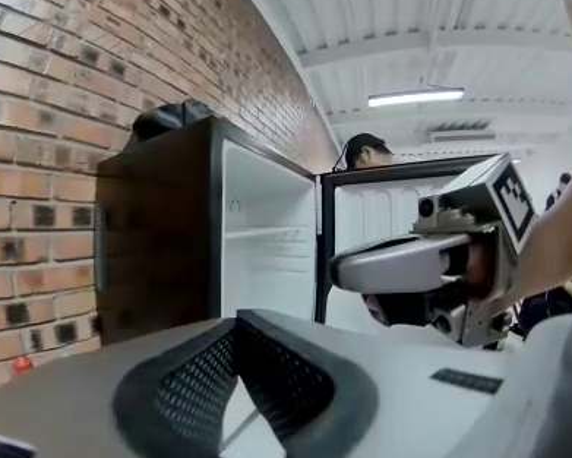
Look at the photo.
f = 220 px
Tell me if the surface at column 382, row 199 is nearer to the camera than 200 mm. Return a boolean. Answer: false
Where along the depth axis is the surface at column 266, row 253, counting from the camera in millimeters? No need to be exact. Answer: 590
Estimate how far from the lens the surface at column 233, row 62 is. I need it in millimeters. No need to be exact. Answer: 844
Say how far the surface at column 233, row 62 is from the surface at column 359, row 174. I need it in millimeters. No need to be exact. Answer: 842
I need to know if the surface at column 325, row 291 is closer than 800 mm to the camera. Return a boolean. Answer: true
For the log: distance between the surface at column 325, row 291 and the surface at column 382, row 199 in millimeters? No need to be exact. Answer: 241
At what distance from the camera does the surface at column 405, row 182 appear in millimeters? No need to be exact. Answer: 428
